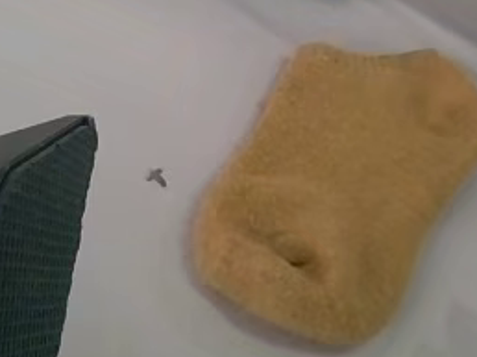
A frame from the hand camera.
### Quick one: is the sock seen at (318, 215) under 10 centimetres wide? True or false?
true

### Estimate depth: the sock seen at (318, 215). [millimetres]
246

